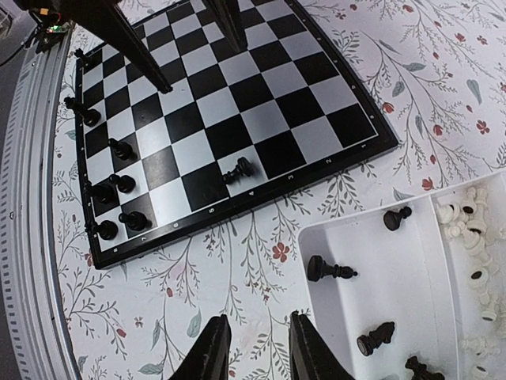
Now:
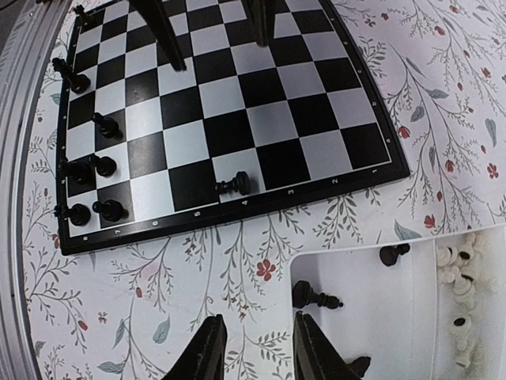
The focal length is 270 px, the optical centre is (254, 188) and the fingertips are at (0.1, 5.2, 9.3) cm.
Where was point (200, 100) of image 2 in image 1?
[199, 113]
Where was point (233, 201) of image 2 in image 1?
[241, 193]
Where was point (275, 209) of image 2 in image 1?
[280, 194]
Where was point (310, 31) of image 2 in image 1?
[285, 35]
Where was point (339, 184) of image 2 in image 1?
[333, 163]
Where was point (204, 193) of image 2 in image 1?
[215, 191]
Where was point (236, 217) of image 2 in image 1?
[245, 207]
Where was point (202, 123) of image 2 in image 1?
[204, 132]
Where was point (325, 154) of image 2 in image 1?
[316, 139]
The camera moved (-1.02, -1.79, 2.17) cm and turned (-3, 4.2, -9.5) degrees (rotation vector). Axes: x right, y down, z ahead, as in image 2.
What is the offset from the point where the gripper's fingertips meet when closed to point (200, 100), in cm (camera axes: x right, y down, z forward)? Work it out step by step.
Match in image 1: (199, 113)
Lens distortion: small
With the camera's turn undone = (199, 113) rotated by (3, -4.2, 9.5) degrees = (192, 86)
Disparity in y = 86 - 100 = -14 px
Pixels from centre = 86 - 188 = -102 px
Depth = (focal length * move down - pixels from centre * move ahead) / disparity = (270 * (-1.79) - (-102) * 2.17) / (-14) = (-483.3 - (-221.34)) / (-14) = -261.96 / (-14) = 18.7 cm
Right of the camera: about -3.9 cm
Down from the camera: about -6.3 cm
From the fingertips = (right, down, depth) - fingertips = (-3.9, -6.3, 18.7) - (0.1, 5.2, 9.3) = (-4.0, -11.5, 9.4) cm
Between the fingers? no
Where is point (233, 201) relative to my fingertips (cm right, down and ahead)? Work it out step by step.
Match in image 1: (241, 193)
Lens distortion: small
With the camera's turn undone = (241, 193) rotated by (3, -4.2, 9.5) degrees = (222, 175)
Disparity in y = 175 - 201 = -26 px
Pixels from centre = 175 - 188 = -13 px
Depth = (focal length * move down - pixels from centre * move ahead) / disparity = (270 * (-1.79) - (-13) * 2.17) / (-26) = (-483.3 - (-28.21)) / (-26) = -455.09 / (-26) = 17.5 cm
Right of the camera = (x - centre x) * depth / focal length = (233 - 254) * 17.5 / 270 = -1.4 cm
Down from the camera = (y - centre y) * depth / focal length = (201 - 188) * 17.5 / 270 = 0.8 cm
From the fingertips = (right, down, depth) - fingertips = (-1.4, 0.8, 17.5) - (0.1, 5.2, 9.3) = (-1.5, -4.4, 8.2) cm
Between the fingers? no
